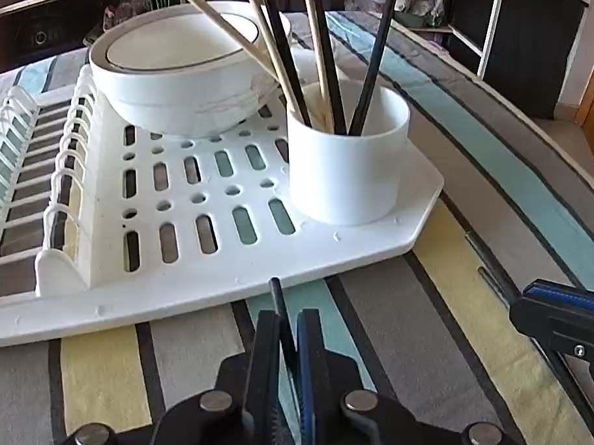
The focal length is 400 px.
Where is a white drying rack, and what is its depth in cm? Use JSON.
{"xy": [79, 221], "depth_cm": 21.2}
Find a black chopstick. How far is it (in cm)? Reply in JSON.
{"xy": [369, 88], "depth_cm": 22.0}
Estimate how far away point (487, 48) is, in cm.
119.1
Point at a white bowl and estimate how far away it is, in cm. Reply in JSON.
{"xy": [169, 71], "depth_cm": 22.1}
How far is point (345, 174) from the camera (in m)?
0.198
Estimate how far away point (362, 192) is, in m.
0.206
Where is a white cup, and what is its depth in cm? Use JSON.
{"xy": [343, 180], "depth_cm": 20.1}
